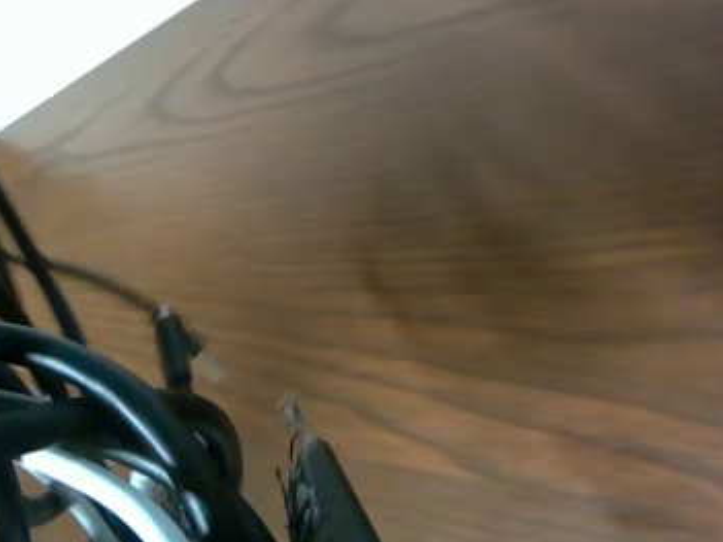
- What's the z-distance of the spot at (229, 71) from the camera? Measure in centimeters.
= 47.3
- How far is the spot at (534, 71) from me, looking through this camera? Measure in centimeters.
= 29.4
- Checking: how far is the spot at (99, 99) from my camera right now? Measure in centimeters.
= 63.5
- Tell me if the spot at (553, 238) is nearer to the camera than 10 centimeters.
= no
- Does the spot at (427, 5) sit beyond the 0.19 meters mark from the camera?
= yes
